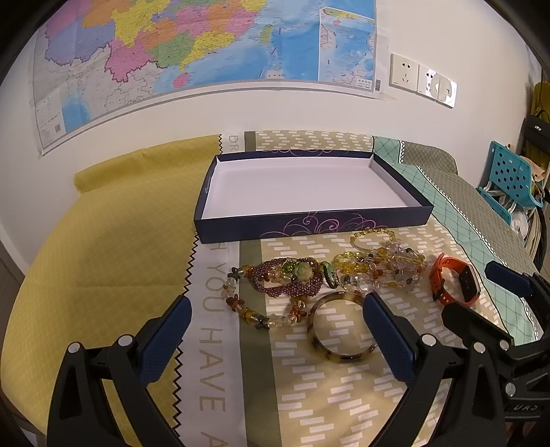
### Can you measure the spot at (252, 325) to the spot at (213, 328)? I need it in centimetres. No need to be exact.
3 centimetres.

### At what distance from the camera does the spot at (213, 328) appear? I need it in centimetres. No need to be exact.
15 centimetres.

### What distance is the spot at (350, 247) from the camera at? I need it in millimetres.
219 millimetres.

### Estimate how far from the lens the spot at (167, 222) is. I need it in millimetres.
248 millimetres.

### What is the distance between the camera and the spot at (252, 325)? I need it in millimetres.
156 millimetres.

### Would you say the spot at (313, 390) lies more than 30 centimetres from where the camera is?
No.

